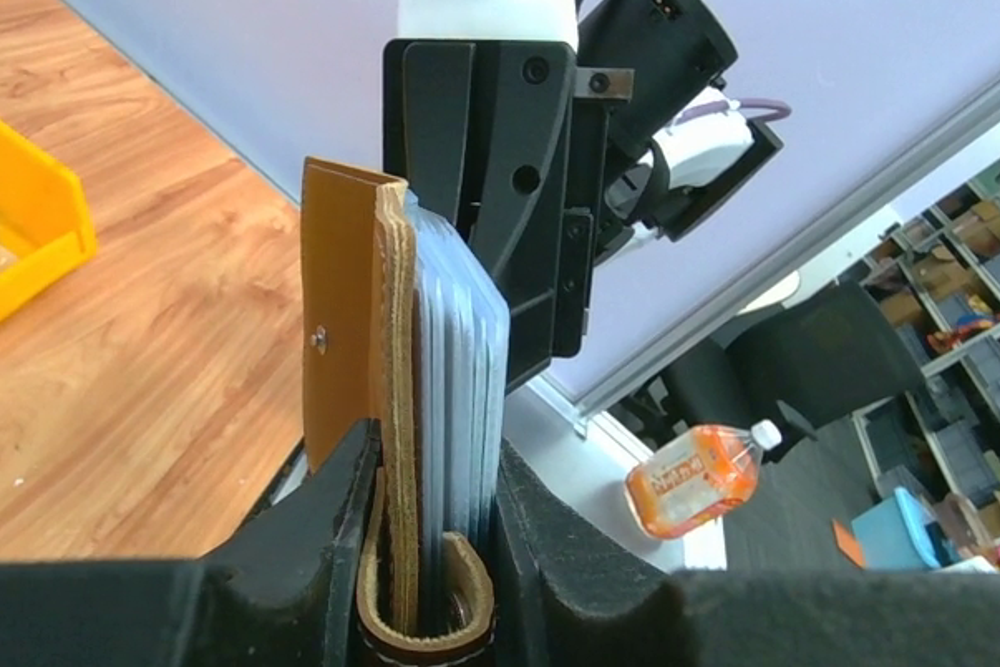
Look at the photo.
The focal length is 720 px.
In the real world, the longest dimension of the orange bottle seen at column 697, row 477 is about 0.20 m.
